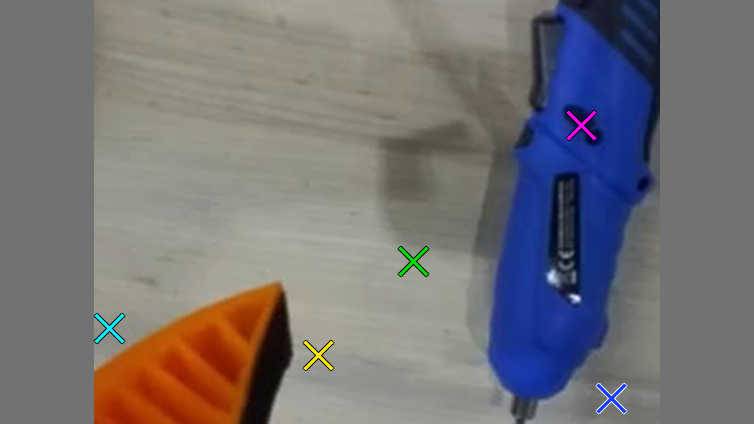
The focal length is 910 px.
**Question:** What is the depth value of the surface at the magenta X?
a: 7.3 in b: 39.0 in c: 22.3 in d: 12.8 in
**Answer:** d: 12.8 in

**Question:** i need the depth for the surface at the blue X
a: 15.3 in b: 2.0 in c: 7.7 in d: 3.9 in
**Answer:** a: 15.3 in

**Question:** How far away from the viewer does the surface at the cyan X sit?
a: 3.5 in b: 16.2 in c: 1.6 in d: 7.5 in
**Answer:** b: 16.2 in

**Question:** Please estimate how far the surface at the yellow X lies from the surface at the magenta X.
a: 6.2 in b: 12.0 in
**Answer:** a: 6.2 in

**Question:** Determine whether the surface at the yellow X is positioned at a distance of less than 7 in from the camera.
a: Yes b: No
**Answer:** b: No

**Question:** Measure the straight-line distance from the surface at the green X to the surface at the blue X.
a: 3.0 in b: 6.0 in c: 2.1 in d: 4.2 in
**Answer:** d: 4.2 in

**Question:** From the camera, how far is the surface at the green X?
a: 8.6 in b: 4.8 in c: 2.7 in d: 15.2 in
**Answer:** d: 15.2 in

